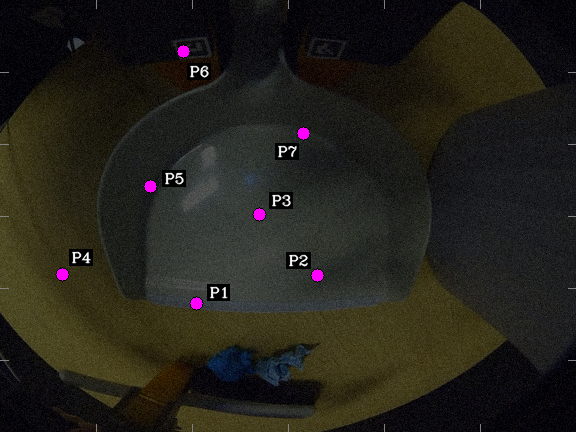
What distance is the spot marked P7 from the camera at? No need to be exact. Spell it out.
fourteen centimetres
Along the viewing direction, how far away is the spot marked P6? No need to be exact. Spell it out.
six centimetres
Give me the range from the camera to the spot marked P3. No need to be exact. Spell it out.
fifteen centimetres
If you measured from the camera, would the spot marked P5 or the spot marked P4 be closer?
the spot marked P5
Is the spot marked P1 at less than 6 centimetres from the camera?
nope
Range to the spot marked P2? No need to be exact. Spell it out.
sixteen centimetres
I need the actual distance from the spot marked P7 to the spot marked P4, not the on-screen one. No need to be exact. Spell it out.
twenty-nine centimetres
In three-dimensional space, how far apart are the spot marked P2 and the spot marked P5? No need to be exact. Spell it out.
thirteen centimetres
